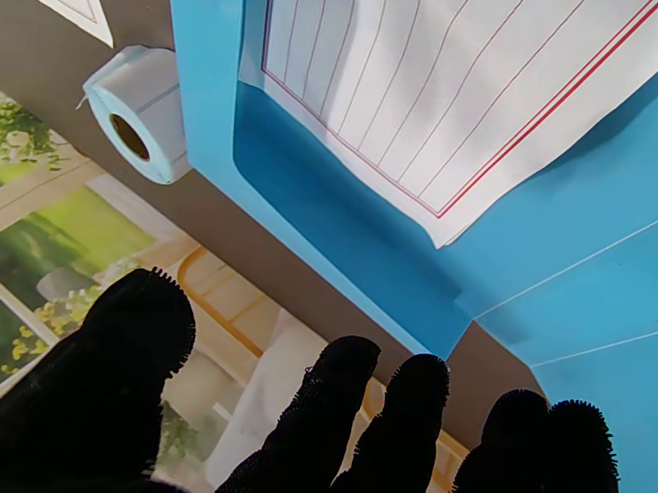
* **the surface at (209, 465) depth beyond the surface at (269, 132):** 4.5 inches
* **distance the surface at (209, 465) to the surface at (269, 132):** 12.9 inches
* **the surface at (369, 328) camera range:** 17.3 inches
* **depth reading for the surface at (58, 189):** 24.4 inches
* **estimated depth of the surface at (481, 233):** 10.1 inches
